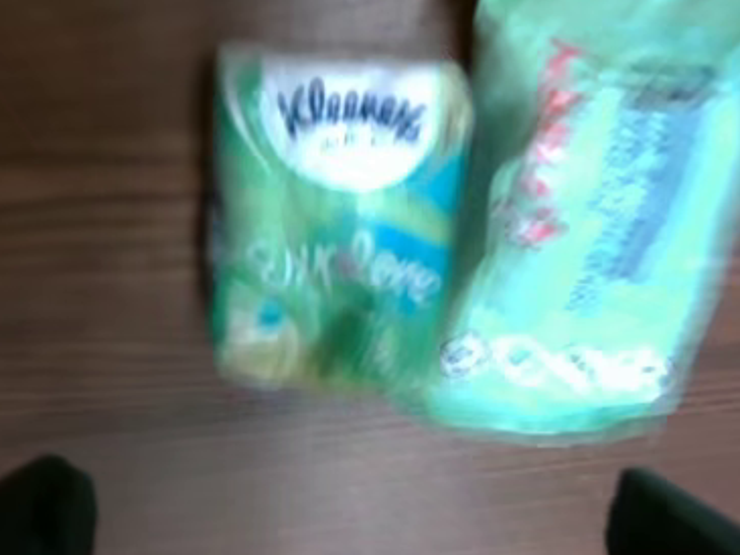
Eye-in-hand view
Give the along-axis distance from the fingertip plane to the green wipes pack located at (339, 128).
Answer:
57 mm
